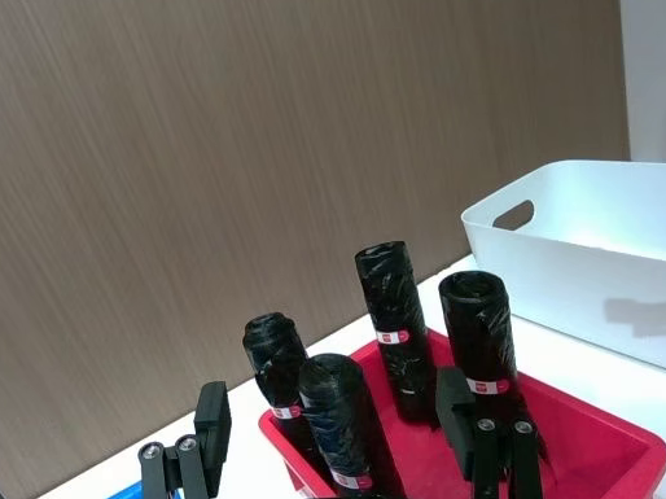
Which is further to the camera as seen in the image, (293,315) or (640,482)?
(293,315)

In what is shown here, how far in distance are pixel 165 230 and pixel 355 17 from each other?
32.4 centimetres

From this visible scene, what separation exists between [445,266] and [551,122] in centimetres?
27.5

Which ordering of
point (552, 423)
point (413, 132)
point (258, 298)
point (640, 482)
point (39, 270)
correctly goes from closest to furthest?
point (640, 482) < point (552, 423) < point (39, 270) < point (258, 298) < point (413, 132)

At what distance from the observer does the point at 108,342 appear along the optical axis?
1.727 ft

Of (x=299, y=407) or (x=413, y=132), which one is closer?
(x=299, y=407)

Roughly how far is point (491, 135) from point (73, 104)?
531 mm

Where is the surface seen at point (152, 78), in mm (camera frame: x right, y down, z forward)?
(-179, -169, 489)

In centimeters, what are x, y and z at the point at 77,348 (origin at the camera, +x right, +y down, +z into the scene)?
(-26.1, 10.0, 51.3)

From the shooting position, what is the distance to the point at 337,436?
304mm

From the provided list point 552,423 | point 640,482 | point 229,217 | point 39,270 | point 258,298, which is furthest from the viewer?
point 258,298

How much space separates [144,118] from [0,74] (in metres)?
0.127

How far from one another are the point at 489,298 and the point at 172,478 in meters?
0.236

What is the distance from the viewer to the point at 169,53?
491mm

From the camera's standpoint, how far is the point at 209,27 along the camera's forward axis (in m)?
0.504

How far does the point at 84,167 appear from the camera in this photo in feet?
1.571

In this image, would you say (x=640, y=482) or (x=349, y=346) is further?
(x=349, y=346)

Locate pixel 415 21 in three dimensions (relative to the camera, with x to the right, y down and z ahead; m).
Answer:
(0.101, -0.280, 0.616)

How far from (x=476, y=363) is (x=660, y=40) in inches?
26.06

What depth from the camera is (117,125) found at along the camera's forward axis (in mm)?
484

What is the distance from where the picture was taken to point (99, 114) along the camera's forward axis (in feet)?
1.556

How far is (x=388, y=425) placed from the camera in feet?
1.583

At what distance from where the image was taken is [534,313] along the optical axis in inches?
21.78
